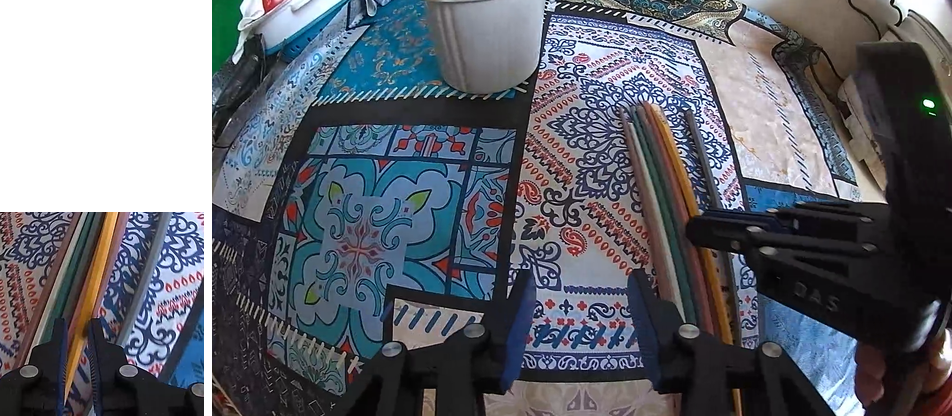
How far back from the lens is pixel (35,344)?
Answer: It's roughly 141 millimeters from the lens.
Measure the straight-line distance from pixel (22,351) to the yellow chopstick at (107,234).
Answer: Around 92 millimeters, point to point.
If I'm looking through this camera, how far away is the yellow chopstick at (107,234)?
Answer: Approximately 140 millimeters.
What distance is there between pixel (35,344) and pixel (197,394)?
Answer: Roughly 101 millimeters in a straight line.
